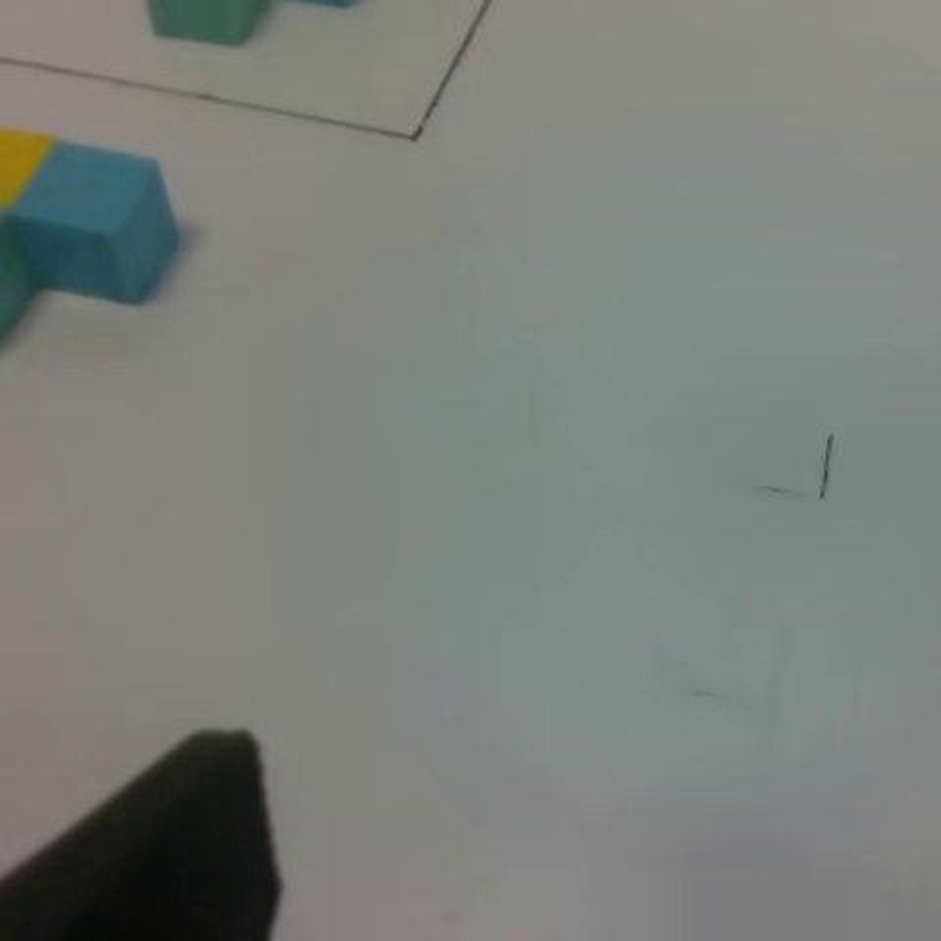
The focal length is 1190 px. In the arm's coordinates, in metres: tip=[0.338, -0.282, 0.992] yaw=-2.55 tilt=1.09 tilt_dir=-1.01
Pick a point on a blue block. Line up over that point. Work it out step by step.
Blue block: pixel (97, 220)
Spot straight below the gripper: below the picture
Offset right in the picture ≈ -0.175 m
Offset up in the picture ≈ 0.297 m
Picture right, in the arm's axes = (cos(yaw), sin(yaw)) = (cos(-2.55), sin(-2.55)) = (-0.830, -0.558)
Picture up, in the arm's axes = (-sin(yaw), cos(yaw)) = (0.558, -0.830)
Move = offset right × picture right + offset up × picture up = -0.175 × (-0.830, -0.558) + 0.297 × (0.558, -0.830) = (0.311, -0.149) m
Goal = tip + move = (0.338, -0.282) + (0.311, -0.149) = (0.649, -0.431) m
Distance to move = √(0.311² + (-0.149)²) = 0.345 m
Lined up to begin with (within 0.02 m)? 0.345 ≥ 0.02, so no
